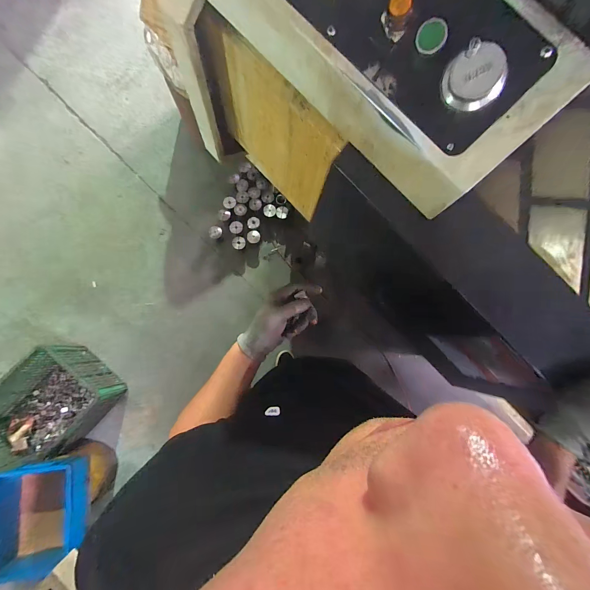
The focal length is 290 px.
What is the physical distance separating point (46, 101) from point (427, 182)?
7.596ft

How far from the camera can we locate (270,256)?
162.1cm

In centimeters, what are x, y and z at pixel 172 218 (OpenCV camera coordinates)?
(-68.0, -42.5, 158.3)

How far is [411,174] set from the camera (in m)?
0.36

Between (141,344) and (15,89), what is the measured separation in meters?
1.69

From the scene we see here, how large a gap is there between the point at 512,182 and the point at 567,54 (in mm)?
147

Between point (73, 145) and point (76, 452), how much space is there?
161.7 centimetres

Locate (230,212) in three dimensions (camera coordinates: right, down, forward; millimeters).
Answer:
(-346, -442, 1537)

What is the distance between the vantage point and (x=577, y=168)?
13.96 inches

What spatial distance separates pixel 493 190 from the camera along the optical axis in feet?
1.36

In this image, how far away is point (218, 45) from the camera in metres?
0.51

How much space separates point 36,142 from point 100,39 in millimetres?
753

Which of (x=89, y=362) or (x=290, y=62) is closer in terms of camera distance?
(x=290, y=62)

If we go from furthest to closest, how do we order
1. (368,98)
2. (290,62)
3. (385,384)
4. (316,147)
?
(385,384) > (316,147) > (290,62) > (368,98)

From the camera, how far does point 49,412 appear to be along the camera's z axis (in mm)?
1403

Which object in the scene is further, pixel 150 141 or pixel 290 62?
pixel 150 141

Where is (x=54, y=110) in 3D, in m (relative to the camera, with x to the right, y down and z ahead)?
(-1.403, -1.080, 1.665)

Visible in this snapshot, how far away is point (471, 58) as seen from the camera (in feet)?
0.89

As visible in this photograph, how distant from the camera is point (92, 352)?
1478 millimetres

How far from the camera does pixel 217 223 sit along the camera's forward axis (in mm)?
1553

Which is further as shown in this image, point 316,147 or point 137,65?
point 137,65

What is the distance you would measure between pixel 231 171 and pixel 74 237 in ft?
2.98

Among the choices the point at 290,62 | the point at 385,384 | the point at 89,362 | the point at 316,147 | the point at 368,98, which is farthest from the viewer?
the point at 385,384
